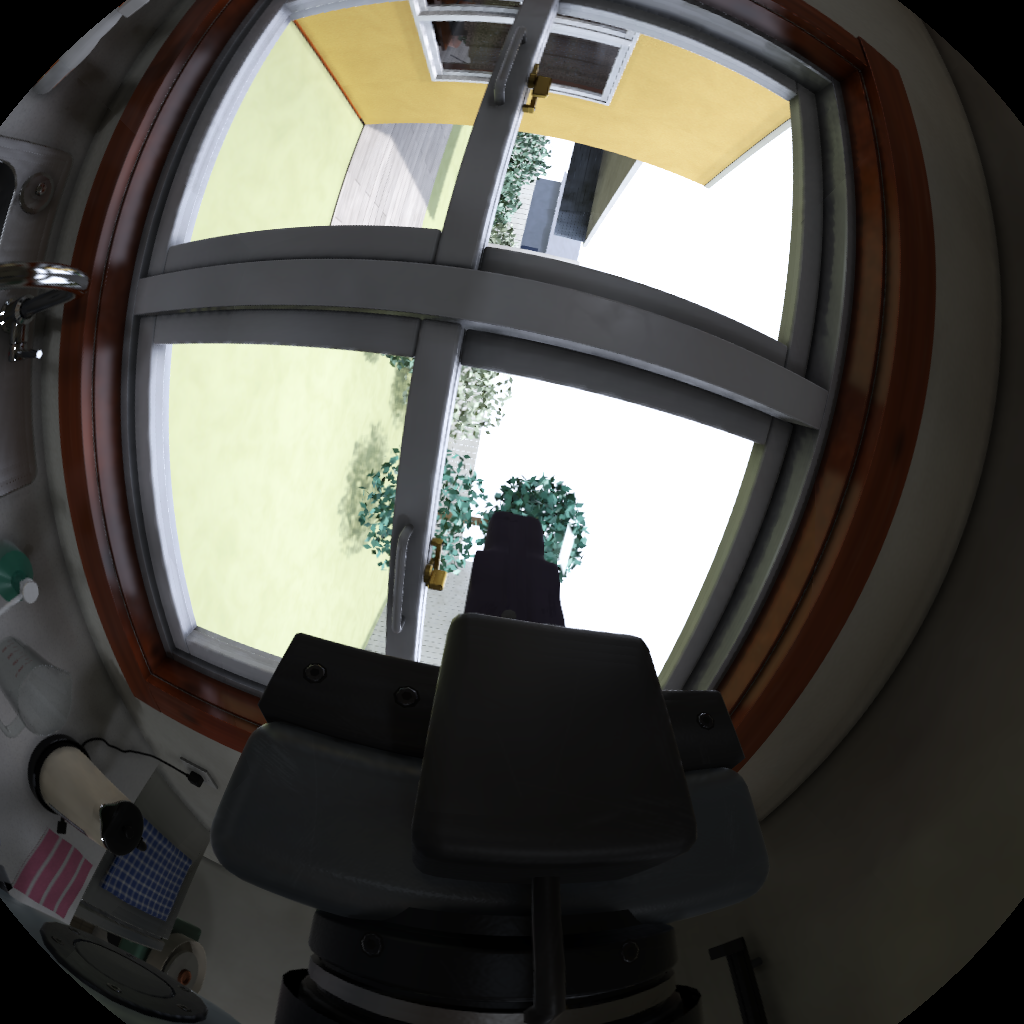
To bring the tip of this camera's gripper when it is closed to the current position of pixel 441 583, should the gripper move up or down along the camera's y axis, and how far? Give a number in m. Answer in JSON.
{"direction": "down", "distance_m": 0.066}

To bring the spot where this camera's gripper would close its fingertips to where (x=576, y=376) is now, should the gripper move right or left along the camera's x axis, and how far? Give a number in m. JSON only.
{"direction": "right", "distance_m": 0.068}

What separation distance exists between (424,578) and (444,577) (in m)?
0.02

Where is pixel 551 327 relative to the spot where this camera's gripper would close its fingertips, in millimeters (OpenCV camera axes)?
(36, -179, 163)

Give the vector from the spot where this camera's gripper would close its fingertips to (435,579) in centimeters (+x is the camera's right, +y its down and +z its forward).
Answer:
(-8.4, 6.2, 26.1)

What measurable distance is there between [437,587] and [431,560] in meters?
0.05

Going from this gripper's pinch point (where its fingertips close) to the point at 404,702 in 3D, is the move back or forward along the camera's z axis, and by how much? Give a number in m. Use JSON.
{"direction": "back", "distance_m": 0.098}

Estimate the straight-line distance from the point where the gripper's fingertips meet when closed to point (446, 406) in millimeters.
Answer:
240

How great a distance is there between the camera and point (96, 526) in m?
0.31

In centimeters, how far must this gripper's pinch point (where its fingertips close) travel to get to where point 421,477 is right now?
24.5

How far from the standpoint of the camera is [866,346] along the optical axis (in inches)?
11.02

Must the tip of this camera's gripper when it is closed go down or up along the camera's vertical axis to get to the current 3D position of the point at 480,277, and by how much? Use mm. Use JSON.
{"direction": "up", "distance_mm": 224}

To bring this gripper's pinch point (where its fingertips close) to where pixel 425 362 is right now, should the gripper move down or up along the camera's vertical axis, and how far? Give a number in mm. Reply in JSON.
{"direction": "up", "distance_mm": 154}

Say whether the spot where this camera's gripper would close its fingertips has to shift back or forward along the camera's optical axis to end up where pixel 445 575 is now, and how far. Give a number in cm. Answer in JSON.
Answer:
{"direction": "forward", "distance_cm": 27.5}

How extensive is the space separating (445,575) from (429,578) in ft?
0.06

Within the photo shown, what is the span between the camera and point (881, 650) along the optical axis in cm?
42.4

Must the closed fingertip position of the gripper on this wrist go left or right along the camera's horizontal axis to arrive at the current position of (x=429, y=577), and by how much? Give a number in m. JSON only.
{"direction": "left", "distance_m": 0.093}

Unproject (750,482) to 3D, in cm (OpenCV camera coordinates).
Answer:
(30.6, -3.8, 43.1)

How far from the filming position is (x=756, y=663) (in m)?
0.41

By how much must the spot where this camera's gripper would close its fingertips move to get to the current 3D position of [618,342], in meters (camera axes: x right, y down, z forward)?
(0.099, -0.169, 0.167)
